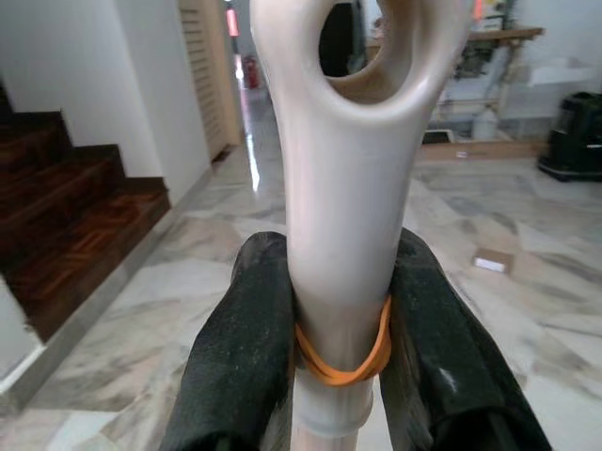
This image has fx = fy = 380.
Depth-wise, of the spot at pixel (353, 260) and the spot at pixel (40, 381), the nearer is the spot at pixel (353, 260).
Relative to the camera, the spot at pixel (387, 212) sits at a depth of sixty-three millimetres.
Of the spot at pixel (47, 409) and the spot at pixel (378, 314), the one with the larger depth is the spot at pixel (47, 409).
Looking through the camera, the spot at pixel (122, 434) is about eight hundred ninety-six millimetres away.
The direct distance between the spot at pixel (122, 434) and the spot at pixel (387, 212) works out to one thousand sixty-seven millimetres.
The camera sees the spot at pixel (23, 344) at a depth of nine hundred eighty-one millimetres.
